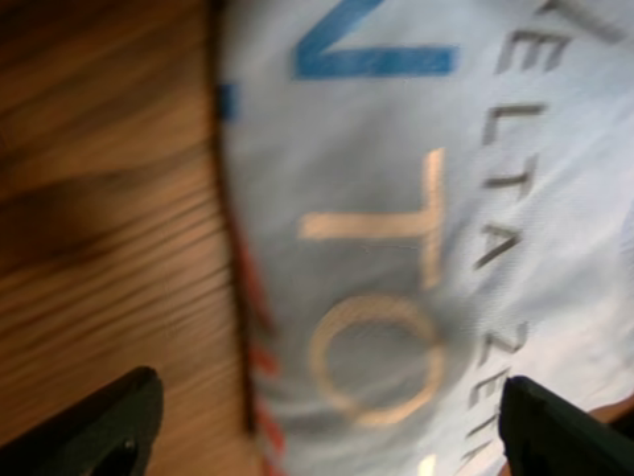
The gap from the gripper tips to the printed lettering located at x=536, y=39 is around 9 centimetres.
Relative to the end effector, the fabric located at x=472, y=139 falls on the right.
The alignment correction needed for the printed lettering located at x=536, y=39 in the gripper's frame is 4 centimetres right and 7 centimetres up.
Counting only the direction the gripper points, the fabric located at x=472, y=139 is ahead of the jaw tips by 2 centimetres.
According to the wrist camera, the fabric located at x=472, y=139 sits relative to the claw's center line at 5 centimetres up.
